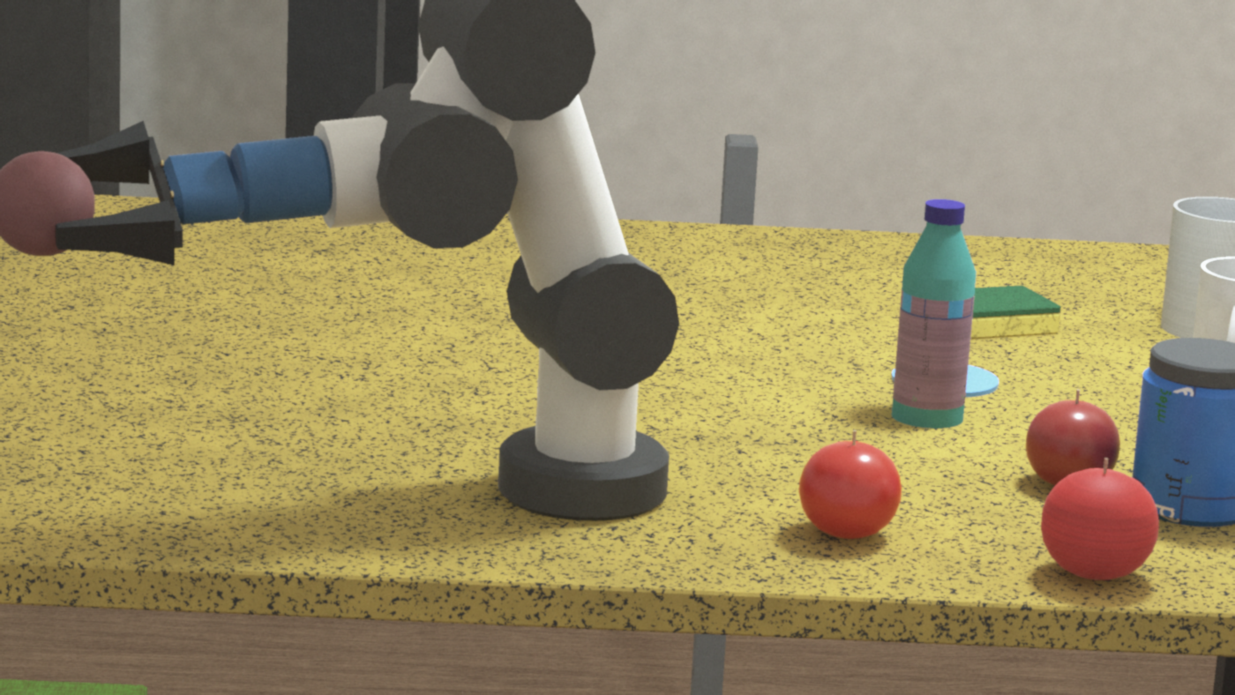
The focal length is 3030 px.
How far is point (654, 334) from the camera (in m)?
2.052
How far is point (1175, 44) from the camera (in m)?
5.353
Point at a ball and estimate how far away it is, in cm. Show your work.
Pixel: (41, 200)
Edge pixels: (47, 152), (47, 255)
Size in the image = 255 - 152 = 103 px
Physical size: about 6.5 cm
Distance = focal length * physical size / size in the image = 3030 * 6.5 / 103 = 191.2 cm
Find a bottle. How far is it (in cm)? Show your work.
Pixel: (935, 323)
Edge pixels: (926, 427), (946, 199)
Size in the image = sqrt((946 - 926)^2 + (427 - 199)^2) = 229 px
Physical size: about 17.5 cm
Distance = focal length * physical size / size in the image = 3030 * 17.5 / 229 = 231.6 cm
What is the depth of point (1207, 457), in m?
2.102
